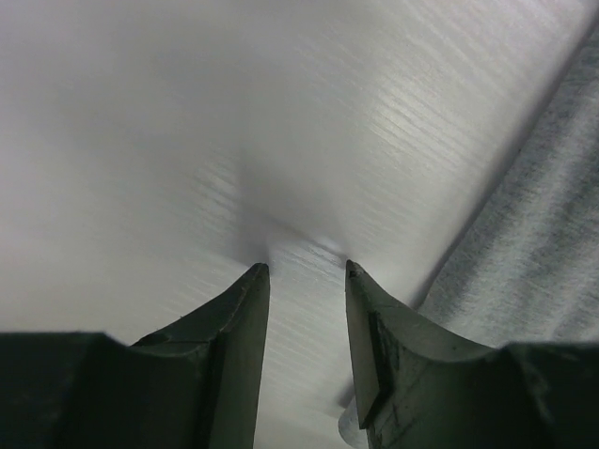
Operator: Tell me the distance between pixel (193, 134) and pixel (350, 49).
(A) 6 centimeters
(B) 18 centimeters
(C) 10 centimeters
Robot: A
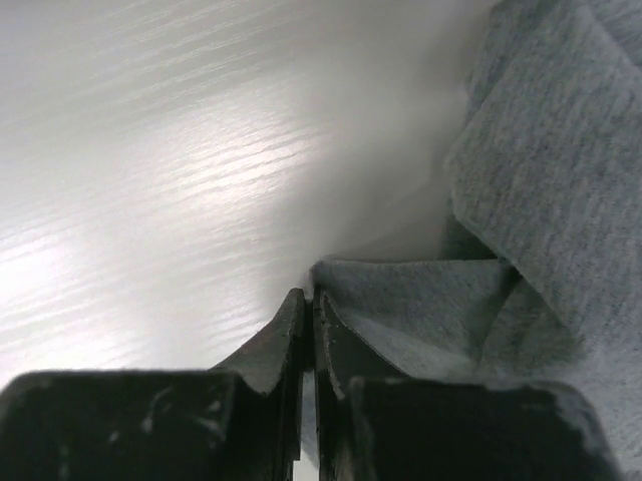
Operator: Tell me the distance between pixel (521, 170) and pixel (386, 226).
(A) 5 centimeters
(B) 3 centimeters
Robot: A
